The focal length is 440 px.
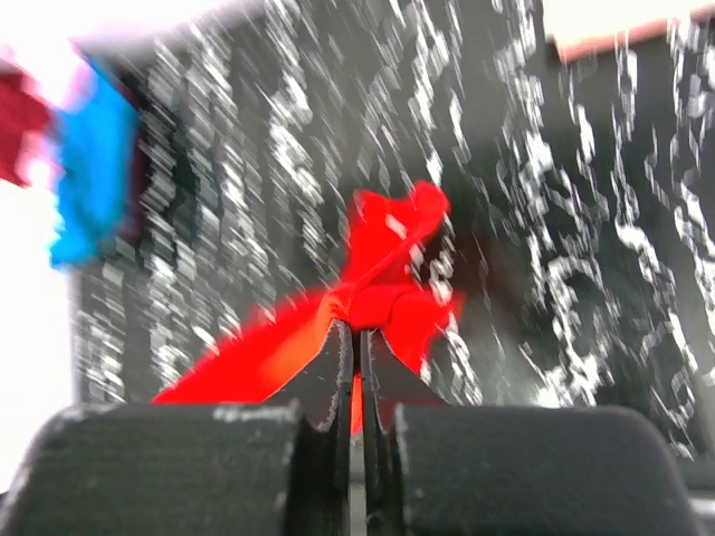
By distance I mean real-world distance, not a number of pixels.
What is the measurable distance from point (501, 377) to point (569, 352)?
8.1cm

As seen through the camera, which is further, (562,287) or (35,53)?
(35,53)

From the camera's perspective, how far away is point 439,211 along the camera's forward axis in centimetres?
55.3

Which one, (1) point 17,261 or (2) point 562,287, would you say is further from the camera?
(1) point 17,261

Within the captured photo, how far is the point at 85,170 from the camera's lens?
66.1 centimetres

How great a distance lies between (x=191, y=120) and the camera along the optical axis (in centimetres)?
72.9

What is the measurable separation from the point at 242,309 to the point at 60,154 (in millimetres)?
364

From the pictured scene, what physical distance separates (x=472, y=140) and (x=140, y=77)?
61.9 cm

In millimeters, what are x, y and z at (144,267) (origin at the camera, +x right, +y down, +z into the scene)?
(-375, -9, 750)

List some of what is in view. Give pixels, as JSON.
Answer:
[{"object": "red cloth", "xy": [391, 239]}]

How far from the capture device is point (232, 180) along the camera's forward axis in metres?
0.687

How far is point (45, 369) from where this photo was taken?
81.1 cm

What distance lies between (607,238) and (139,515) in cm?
53.5

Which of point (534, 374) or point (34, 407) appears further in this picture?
point (34, 407)

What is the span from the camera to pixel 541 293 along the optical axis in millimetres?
502

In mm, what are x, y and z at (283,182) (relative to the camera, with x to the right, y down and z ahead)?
(-117, -134, 649)

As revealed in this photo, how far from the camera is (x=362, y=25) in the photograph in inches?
24.17

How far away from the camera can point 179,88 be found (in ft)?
2.445
